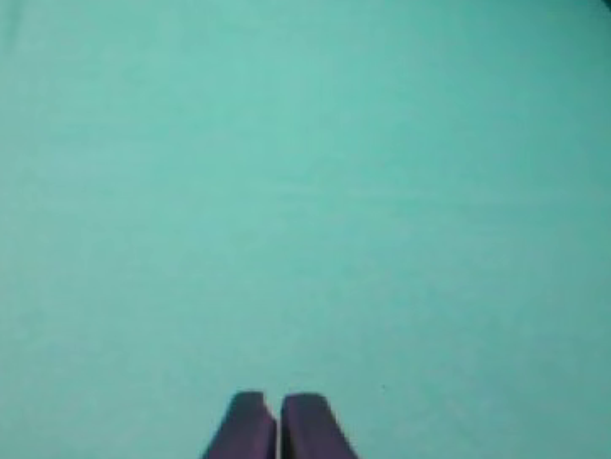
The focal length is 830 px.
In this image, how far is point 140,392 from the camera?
280 millimetres

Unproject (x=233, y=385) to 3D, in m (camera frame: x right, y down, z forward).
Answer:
(-0.025, 0.053, 0.284)

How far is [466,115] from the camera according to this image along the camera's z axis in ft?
1.445

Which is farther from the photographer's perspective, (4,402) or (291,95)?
(291,95)

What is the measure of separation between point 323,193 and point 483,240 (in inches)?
2.90

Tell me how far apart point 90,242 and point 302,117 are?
141 mm

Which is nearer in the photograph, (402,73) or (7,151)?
(7,151)

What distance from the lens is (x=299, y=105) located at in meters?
0.437

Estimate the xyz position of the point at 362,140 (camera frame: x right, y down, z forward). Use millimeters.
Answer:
(28, -44, 414)

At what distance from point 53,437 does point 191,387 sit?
0.154 ft

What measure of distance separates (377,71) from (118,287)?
223 mm

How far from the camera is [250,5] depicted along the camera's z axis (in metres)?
0.533

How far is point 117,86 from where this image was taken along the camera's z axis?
440 millimetres

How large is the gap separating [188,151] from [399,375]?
16.2 centimetres

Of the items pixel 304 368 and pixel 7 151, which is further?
pixel 7 151

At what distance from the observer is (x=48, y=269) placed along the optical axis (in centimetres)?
32.3

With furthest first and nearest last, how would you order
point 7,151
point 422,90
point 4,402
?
1. point 422,90
2. point 7,151
3. point 4,402

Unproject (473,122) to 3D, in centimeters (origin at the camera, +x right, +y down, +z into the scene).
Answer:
(8.8, -5.6, 43.6)

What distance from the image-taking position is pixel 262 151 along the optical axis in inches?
15.75

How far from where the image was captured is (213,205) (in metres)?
0.362

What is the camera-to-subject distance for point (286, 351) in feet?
0.978

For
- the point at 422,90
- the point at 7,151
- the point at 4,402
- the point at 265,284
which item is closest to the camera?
the point at 4,402

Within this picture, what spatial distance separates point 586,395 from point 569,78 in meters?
0.243
